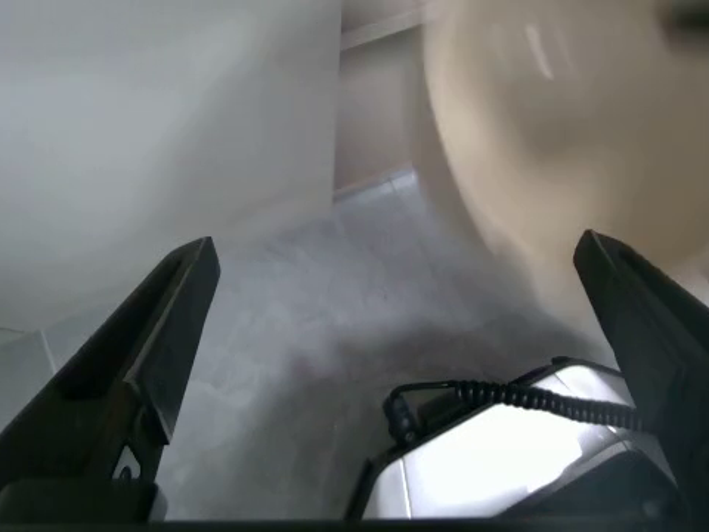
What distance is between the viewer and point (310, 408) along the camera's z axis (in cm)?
66.9

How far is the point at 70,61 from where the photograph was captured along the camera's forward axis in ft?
0.785

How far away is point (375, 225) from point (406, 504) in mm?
411

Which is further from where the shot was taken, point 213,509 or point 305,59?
point 213,509

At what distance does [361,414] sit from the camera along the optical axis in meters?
0.673

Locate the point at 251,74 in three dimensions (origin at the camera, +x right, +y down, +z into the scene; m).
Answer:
(-0.066, -0.124, 0.314)

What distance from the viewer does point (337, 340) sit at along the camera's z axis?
0.692 metres

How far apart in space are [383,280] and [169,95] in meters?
0.466

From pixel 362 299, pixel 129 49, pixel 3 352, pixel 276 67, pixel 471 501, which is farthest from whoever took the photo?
pixel 362 299

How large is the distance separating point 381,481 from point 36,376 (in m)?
0.461

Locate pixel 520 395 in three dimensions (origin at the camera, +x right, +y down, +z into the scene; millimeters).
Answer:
(156, 121, 447)

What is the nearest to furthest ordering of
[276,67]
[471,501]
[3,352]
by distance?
[276,67], [471,501], [3,352]

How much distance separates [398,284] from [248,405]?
0.893 ft

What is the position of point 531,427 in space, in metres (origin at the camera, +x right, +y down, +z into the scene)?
(0.167, 0.153, 0.451)

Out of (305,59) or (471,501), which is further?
(471,501)

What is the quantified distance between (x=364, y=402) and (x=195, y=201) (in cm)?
37.9

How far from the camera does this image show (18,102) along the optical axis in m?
0.247

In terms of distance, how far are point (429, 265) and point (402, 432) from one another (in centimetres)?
30.7

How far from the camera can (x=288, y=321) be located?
692 millimetres

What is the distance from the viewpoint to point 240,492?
2.098 ft

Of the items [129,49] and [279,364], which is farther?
[279,364]

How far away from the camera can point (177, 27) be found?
0.252m

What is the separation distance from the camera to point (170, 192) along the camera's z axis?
40.5 cm
